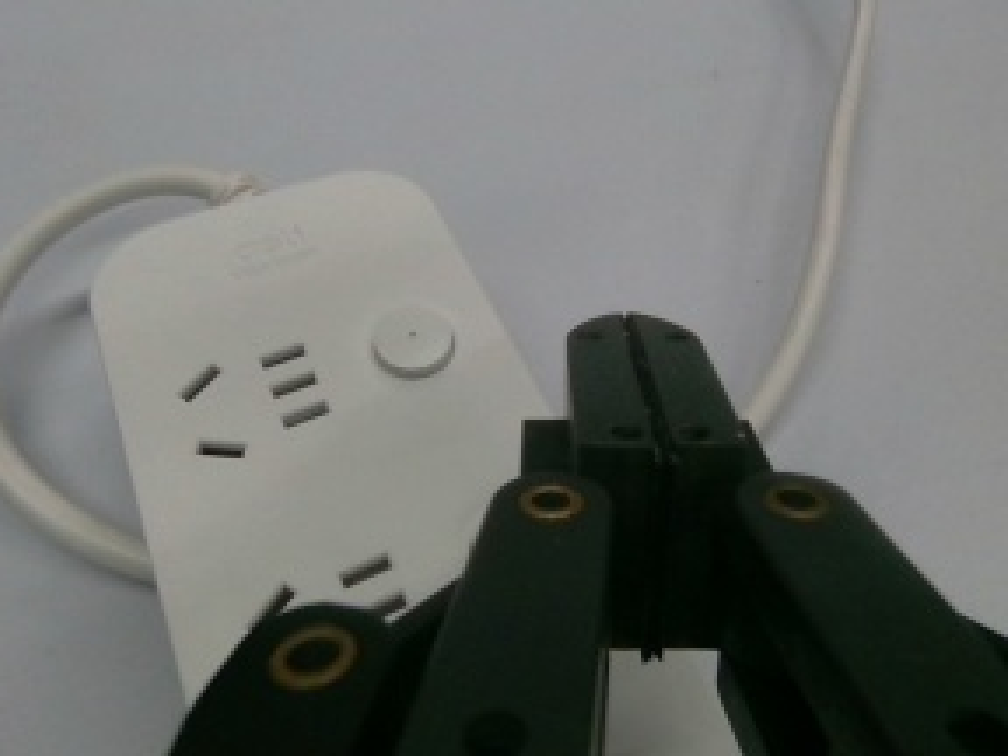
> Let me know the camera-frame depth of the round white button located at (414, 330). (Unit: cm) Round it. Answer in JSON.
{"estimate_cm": 14}
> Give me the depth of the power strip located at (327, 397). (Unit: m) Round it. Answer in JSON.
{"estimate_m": 0.13}
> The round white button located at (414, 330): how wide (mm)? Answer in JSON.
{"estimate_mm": 14}
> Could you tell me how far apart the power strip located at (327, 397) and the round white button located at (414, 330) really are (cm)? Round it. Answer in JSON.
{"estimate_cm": 2}
